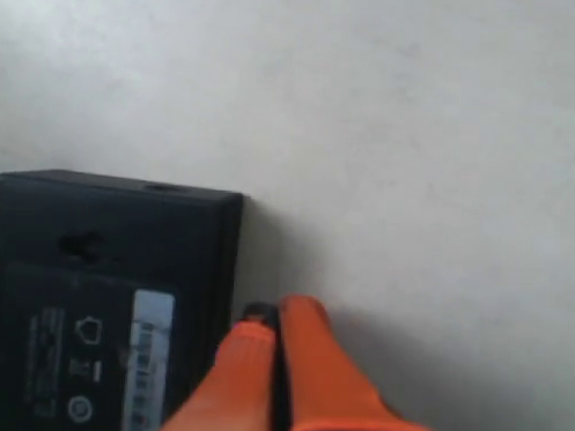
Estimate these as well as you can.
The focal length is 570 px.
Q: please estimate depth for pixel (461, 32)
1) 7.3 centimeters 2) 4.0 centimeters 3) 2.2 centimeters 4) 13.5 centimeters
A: 4) 13.5 centimeters
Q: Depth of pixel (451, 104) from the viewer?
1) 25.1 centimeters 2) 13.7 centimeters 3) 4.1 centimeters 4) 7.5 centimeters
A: 2) 13.7 centimeters
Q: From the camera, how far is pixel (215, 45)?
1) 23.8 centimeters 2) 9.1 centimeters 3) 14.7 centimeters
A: 3) 14.7 centimeters
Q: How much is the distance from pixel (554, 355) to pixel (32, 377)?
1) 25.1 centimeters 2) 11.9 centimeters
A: 2) 11.9 centimeters
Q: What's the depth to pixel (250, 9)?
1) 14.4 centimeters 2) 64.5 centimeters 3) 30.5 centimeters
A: 1) 14.4 centimeters
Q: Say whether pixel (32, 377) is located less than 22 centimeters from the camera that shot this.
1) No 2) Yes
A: 2) Yes
